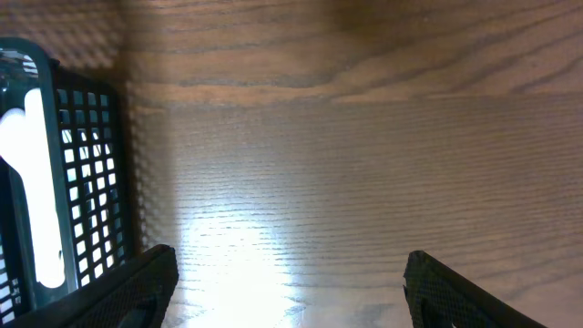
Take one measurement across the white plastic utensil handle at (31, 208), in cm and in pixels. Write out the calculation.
Physical size ≈ 15.5 cm
Edge pixels: (18, 108), (42, 283)
Size in the image = √((42 − 18)² + (283 − 108)²) = 177 px
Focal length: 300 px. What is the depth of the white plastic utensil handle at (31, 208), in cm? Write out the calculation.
Depth = focal length × physical size / size in the image = 300 × 15.5 / 177 = 26.3 cm
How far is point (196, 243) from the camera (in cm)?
26.2
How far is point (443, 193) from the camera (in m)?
0.246
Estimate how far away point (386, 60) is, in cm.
23.2
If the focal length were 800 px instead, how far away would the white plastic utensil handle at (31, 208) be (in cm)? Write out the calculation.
Depth = focal length × physical size / size in the image = 800 × 15.5 / 177 = 70.1 cm
